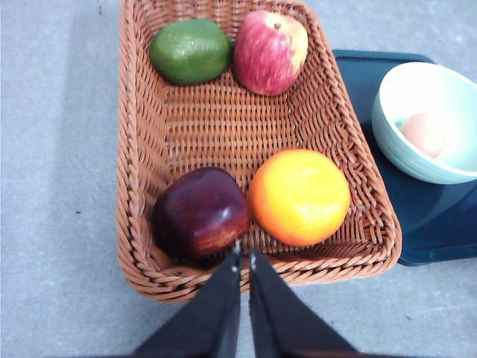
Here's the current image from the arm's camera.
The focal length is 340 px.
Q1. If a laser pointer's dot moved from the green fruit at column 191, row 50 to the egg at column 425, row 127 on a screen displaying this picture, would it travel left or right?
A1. Right

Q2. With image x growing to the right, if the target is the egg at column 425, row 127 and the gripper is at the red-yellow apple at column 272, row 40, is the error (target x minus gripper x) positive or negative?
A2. Positive

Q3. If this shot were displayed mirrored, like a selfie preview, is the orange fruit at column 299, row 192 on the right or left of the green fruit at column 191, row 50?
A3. Left

